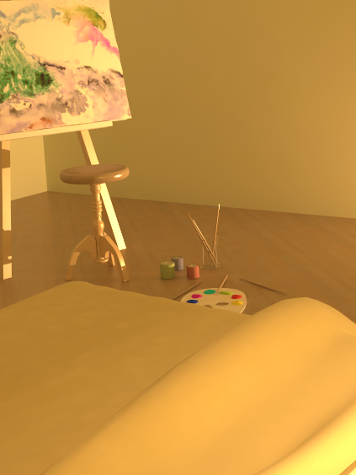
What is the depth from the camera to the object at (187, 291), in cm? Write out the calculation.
Opposite edges: (173, 299), (199, 282)
True span across the view ≈ 14.5 cm
Span in the image = √((199 - 173)² + (299 - 282)²) = 31 px
Focal length ≈ 750 px
Distance from the camera = focal length · true span / span in the image = 750 · 14.5 / 31 = 350.8 cm
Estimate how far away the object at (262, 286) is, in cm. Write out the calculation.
Opposite edges: (240, 278), (286, 294)
True span across the view ≈ 22.3 cm
Span in the image = √((286 - 240)² + (294 - 278)²) = 49 px
Distance from the camera = focal length · true span / span in the image = 750 · 22.3 / 49 = 341.3 cm
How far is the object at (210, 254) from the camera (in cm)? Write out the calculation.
Opposite edges: (204, 237), (206, 267)
True span across the view ≈ 15.7 cm
Span in the image = √((206 - 204)² + (267 - 237)²) = 30 px
Distance from the camera = focal length · true span / span in the image = 750 · 15.7 / 30 = 392.5 cm
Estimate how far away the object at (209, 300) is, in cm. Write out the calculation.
Opposite edges: (182, 296), (246, 305)
True span across the view ≈ 28.3 cm
Span in the image = √((246 - 182)² + (305 - 296)²) = 65 px
Distance from the camera = focal length · true span / span in the image = 750 · 28.3 / 65 = 326.5 cm
